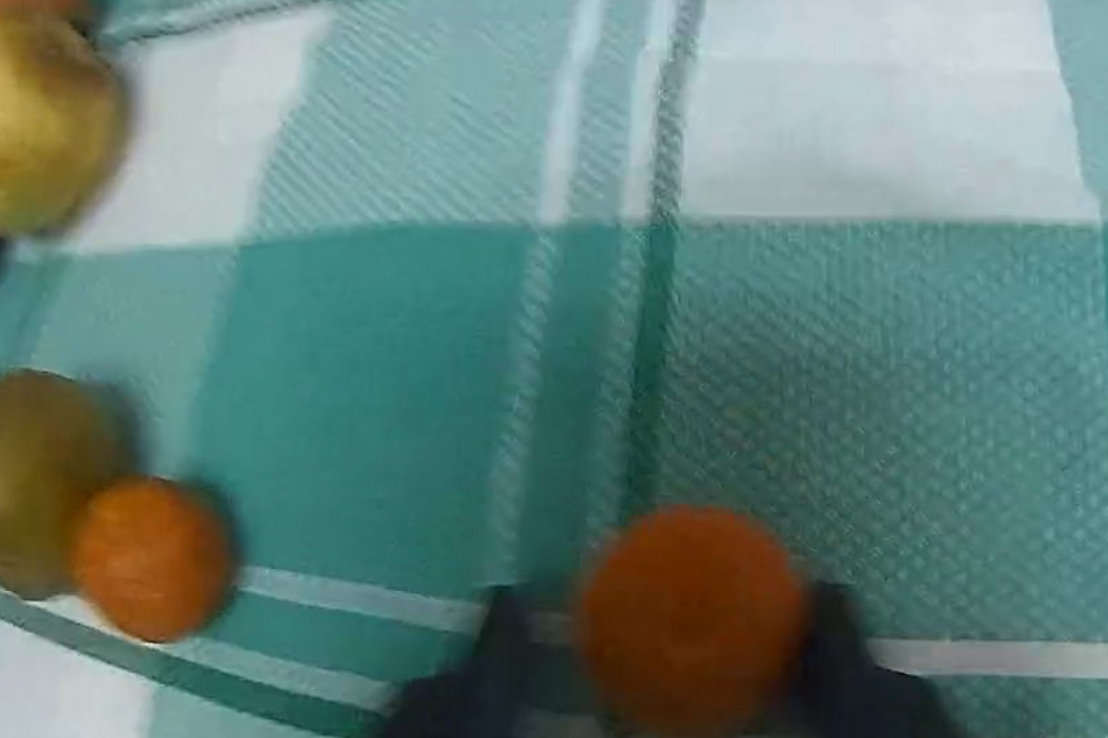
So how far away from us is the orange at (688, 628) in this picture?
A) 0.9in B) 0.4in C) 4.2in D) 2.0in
C) 4.2in
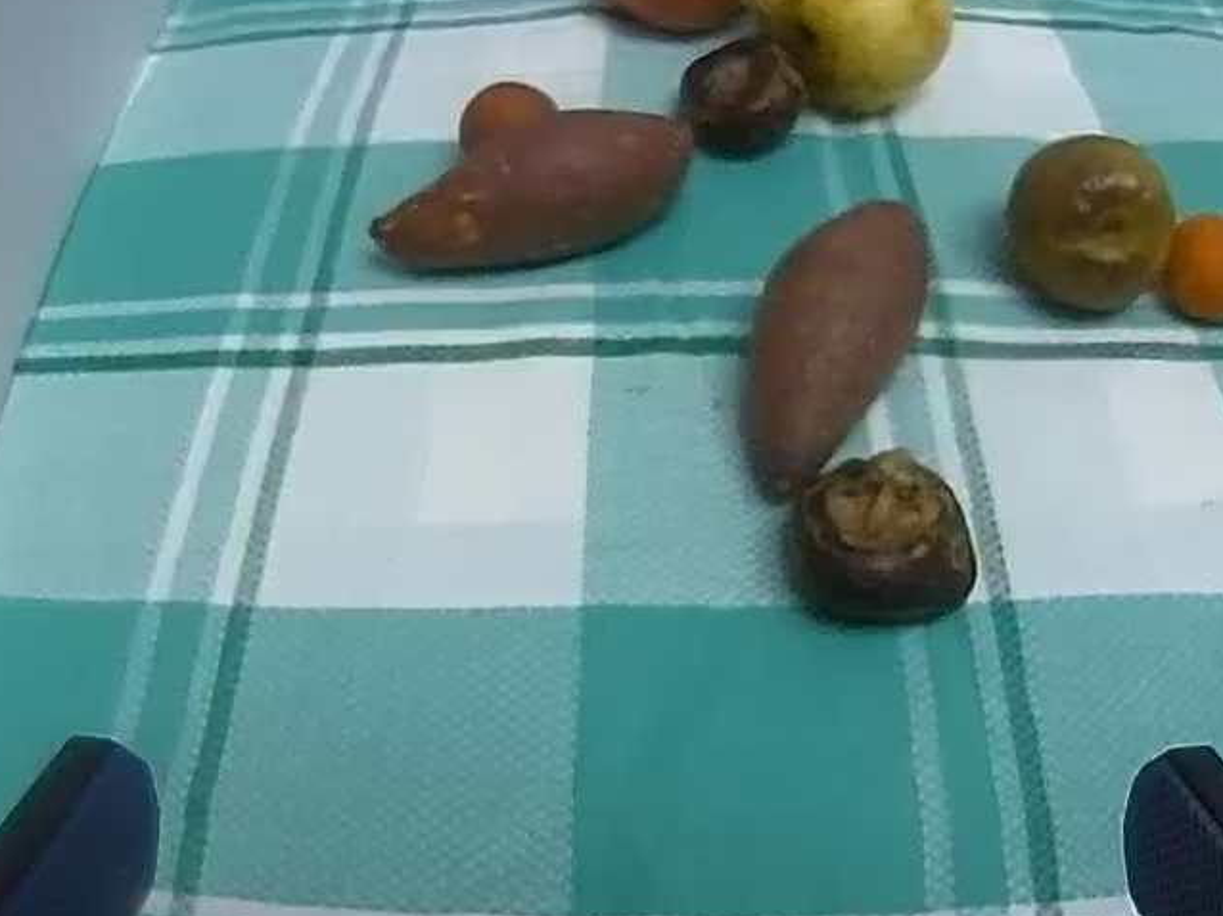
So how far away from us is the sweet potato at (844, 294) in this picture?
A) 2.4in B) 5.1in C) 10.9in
C) 10.9in
